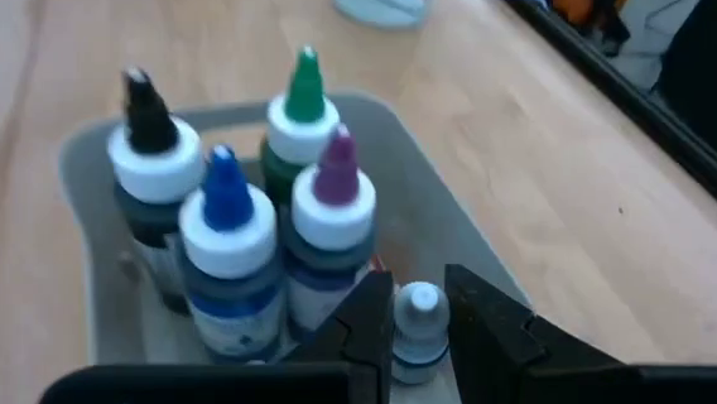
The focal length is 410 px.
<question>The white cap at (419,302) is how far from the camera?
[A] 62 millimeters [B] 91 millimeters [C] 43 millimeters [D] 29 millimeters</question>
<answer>[B]</answer>
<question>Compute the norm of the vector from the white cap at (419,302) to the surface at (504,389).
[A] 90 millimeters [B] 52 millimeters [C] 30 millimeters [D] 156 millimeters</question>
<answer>[C]</answer>
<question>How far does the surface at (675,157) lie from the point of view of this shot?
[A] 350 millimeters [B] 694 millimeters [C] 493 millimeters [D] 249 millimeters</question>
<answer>[A]</answer>
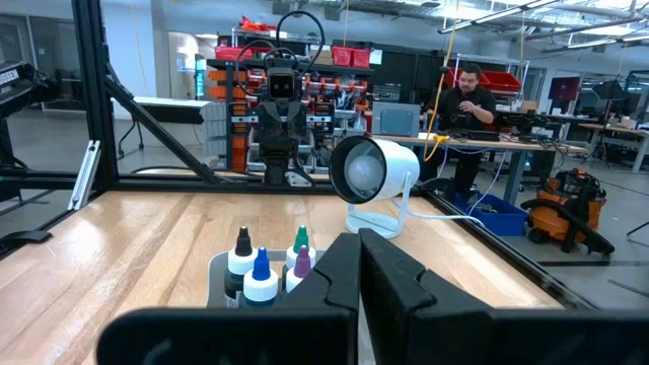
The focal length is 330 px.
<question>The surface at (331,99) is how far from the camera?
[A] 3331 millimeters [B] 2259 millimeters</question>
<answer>[B]</answer>
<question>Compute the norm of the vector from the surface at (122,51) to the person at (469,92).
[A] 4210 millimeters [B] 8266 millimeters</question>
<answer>[A]</answer>
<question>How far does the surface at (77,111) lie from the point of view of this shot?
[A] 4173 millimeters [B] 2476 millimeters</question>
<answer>[A]</answer>
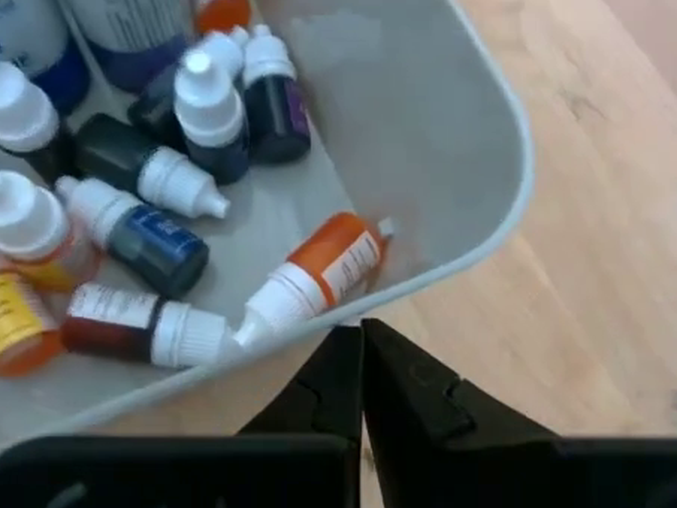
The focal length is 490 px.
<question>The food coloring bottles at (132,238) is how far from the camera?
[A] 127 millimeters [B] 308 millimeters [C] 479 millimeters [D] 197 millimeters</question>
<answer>[A]</answer>
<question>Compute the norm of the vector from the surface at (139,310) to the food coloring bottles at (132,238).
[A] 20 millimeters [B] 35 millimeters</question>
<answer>[A]</answer>
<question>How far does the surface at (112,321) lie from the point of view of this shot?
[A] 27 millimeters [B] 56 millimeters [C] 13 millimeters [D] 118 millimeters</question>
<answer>[D]</answer>
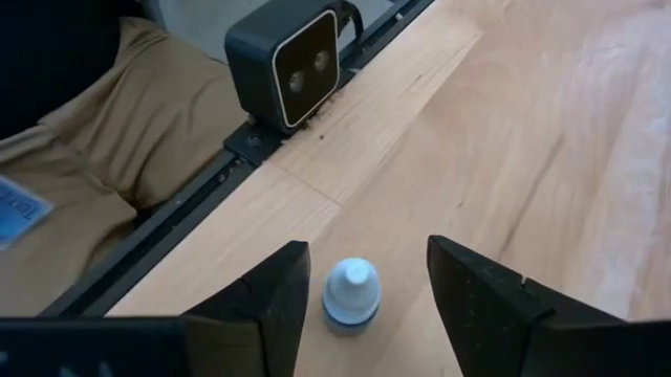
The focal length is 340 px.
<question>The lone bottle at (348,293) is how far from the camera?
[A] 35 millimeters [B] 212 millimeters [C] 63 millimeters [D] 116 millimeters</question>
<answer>[D]</answer>
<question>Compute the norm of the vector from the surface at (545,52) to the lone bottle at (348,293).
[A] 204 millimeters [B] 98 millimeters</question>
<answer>[A]</answer>
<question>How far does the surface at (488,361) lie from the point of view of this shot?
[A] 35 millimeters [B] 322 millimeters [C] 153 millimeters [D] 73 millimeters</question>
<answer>[D]</answer>
